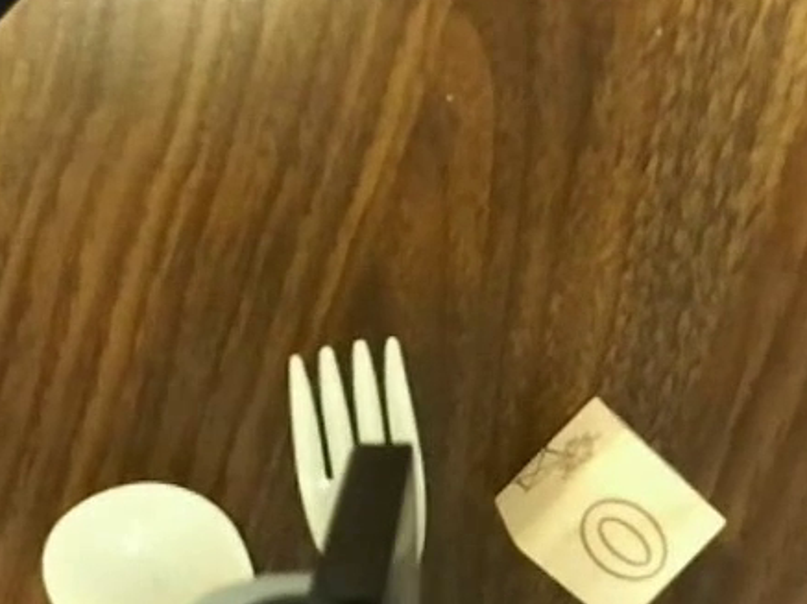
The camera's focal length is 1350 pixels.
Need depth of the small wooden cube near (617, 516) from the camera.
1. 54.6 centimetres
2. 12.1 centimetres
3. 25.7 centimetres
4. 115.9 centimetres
3
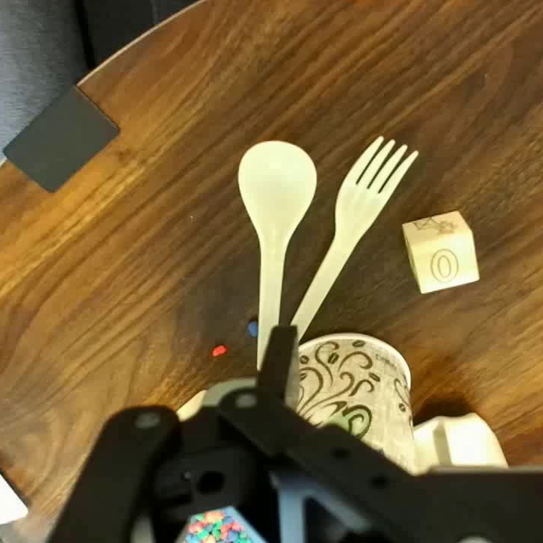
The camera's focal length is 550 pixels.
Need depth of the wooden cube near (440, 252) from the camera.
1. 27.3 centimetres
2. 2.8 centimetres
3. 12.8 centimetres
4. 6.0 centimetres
1
